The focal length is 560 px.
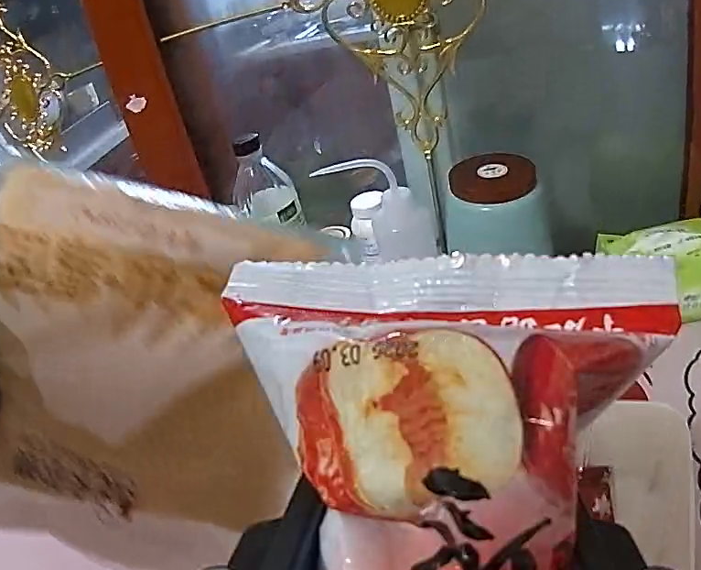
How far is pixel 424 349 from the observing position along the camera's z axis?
0.092 m

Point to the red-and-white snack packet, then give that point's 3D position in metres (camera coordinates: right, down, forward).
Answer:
(433, 431), at (0.013, 0.023, 0.087)

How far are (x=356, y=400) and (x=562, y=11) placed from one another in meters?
0.525

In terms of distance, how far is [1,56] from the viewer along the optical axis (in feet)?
2.411

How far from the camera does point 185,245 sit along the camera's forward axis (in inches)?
5.94

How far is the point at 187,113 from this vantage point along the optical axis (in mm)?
686

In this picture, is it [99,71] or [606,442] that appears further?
[99,71]

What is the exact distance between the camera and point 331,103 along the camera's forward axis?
2.040 ft

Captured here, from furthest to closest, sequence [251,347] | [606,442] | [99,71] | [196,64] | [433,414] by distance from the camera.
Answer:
[99,71] > [196,64] > [606,442] > [251,347] > [433,414]

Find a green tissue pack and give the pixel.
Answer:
[687,266]

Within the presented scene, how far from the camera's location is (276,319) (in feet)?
0.359

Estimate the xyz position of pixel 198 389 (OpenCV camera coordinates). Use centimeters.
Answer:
(-4.2, 2.8, 14.7)

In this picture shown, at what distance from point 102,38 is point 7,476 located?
0.641 m

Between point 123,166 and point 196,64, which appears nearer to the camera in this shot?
point 196,64

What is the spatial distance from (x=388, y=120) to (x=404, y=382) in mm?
564

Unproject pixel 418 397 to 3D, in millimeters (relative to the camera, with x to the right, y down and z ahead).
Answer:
(11, 18, 89)

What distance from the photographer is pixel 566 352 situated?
89 mm

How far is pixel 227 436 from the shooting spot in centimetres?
15.0

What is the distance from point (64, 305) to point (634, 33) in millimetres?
549
